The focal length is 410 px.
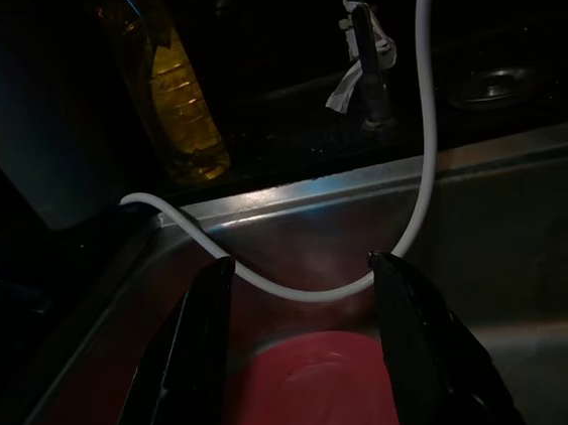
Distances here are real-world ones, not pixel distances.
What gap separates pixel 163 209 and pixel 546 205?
0.347 metres

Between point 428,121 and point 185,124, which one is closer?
point 428,121

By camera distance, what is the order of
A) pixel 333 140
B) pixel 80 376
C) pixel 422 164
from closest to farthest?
1. pixel 80 376
2. pixel 422 164
3. pixel 333 140

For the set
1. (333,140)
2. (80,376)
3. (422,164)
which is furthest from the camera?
(333,140)

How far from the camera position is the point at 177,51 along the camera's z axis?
38.2 centimetres

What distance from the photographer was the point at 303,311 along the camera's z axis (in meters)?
0.447

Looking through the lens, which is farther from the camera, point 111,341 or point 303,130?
point 303,130

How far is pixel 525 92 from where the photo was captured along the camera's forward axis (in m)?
0.348

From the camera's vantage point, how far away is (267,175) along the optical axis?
40.3 centimetres

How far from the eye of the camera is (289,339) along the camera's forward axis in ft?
1.525

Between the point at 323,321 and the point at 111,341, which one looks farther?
the point at 323,321

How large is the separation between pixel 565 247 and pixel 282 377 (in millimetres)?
290

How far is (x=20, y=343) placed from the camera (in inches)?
11.54

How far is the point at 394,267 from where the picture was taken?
9.5cm

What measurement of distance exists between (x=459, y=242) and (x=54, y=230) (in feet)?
1.374

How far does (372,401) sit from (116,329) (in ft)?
0.768

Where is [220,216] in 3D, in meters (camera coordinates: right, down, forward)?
(-0.065, 0.003, 0.409)

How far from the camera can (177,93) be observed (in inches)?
15.97

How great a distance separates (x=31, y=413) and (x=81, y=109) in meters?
0.283

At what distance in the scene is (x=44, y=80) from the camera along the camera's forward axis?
0.377 metres

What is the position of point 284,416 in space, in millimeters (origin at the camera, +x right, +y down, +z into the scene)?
(0, 194, 389)

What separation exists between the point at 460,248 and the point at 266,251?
0.591ft

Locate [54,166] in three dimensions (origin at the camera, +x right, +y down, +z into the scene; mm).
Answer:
(-231, -46, 399)
